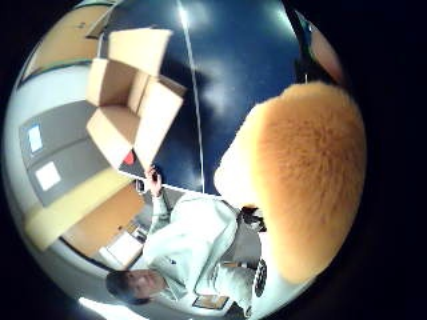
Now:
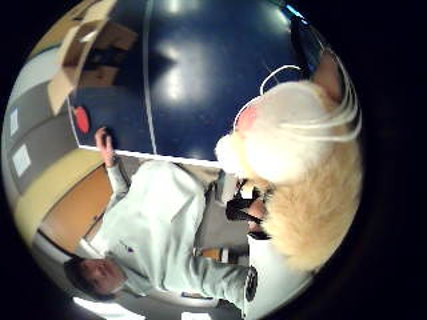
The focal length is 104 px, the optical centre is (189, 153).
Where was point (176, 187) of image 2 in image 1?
[218, 216]
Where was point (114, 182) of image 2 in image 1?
[157, 207]
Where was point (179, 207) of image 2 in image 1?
[219, 231]
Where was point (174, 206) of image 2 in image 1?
[217, 232]
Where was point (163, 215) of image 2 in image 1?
[207, 237]
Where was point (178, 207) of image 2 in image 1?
[218, 231]
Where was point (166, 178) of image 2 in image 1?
[209, 208]
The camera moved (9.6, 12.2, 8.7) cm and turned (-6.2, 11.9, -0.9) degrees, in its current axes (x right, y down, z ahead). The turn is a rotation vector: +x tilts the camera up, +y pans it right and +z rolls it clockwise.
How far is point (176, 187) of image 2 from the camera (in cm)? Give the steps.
Same point in image 1: (218, 216)
Lens distortion: too large to triangulate
Depth by eye ≈ 40.9 cm
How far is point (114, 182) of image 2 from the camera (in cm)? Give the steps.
Same point in image 1: (157, 207)
Lens distortion: too large to triangulate
Depth by eye ≈ 46.4 cm
